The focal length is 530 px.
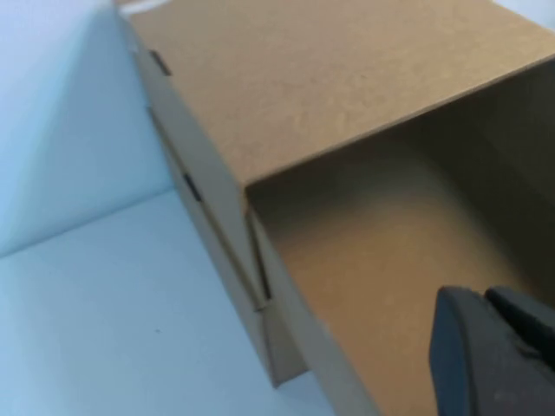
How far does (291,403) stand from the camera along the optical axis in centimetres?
41.9

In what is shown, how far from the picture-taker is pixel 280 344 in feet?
1.286

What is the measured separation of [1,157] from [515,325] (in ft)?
1.718

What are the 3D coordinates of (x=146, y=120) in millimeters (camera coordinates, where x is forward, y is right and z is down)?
(550, -139, -96)

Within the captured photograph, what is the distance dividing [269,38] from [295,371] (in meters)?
0.260

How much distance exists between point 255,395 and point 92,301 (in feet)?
0.657

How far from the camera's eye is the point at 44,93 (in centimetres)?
49.0

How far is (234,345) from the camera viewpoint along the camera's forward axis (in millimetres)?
465

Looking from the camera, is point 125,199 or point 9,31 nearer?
point 9,31

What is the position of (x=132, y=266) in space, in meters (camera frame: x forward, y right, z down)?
(0.547, -0.152, 0.055)

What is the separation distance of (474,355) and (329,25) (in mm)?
335

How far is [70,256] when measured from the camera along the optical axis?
57.2 cm

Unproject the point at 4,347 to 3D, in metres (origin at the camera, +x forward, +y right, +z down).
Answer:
(0.502, -0.259, 0.127)

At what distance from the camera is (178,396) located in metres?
0.439

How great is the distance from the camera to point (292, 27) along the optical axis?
390mm

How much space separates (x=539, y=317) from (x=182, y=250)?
0.479 m

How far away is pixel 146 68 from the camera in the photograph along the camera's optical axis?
0.437 metres

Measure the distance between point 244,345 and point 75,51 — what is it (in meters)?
0.302

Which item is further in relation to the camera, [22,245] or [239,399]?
[22,245]

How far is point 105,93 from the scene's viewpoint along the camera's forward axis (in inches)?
20.22
